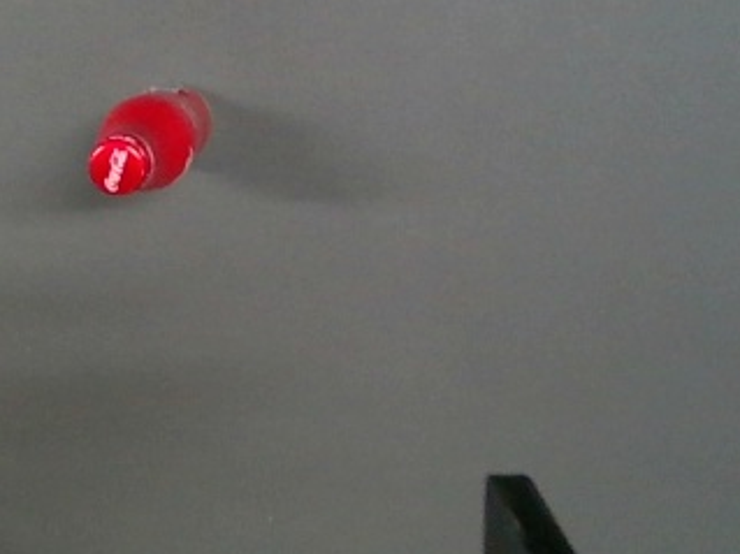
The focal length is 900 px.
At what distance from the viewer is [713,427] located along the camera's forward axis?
690 millimetres

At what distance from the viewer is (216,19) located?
0.569 metres

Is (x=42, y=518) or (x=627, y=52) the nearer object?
(x=627, y=52)

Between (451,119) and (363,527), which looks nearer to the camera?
(451,119)

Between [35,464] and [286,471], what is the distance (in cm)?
18.2

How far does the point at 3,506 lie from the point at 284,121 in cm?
35.1

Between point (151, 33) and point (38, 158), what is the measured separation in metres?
0.116

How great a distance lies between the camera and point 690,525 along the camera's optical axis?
710 millimetres

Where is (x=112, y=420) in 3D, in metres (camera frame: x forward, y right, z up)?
(0.640, -0.186, -0.103)

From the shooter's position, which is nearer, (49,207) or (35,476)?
(49,207)

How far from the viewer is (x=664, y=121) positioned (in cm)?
62.1

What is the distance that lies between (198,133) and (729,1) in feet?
1.185

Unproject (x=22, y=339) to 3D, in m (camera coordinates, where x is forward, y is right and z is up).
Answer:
(0.616, -0.246, -0.045)

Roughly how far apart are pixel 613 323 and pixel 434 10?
25.4 centimetres

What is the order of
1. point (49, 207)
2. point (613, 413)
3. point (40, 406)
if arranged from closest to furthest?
point (49, 207), point (40, 406), point (613, 413)

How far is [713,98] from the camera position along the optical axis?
0.620 meters

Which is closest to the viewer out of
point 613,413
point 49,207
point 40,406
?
point 49,207

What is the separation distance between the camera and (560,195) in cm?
62.8

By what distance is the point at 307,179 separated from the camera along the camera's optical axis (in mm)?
606

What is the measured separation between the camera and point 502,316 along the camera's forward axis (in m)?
0.648

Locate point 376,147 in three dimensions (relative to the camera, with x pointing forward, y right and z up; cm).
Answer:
(60.5, 0.4, 8.9)

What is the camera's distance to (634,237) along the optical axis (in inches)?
25.27

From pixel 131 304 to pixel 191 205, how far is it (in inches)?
3.30
